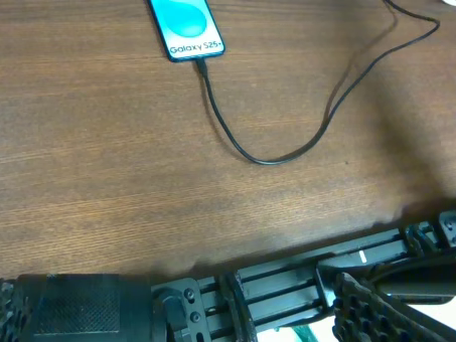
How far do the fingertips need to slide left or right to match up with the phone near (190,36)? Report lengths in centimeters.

right by 0.8

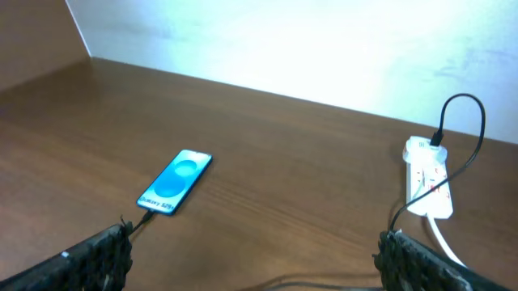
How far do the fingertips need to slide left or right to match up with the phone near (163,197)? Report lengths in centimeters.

left by 16.6

